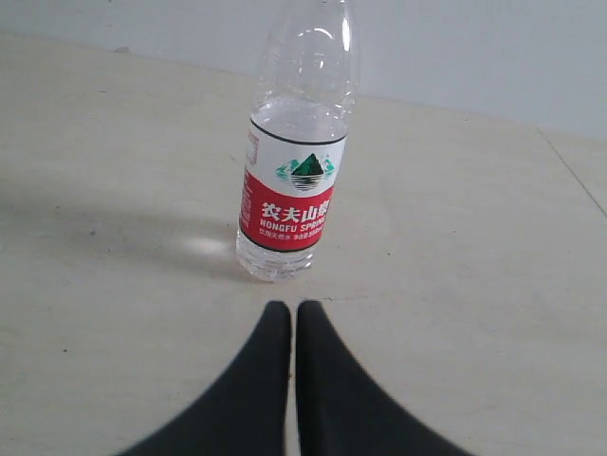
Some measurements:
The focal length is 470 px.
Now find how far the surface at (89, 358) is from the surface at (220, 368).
0.079 metres

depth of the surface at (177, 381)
0.284 metres

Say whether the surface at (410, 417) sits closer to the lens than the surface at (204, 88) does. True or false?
true

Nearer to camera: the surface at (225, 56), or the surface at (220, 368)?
the surface at (220, 368)

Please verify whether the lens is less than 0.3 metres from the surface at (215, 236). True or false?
false

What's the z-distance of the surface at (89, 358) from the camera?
0.286 metres

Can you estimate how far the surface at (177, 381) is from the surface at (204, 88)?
0.409 metres

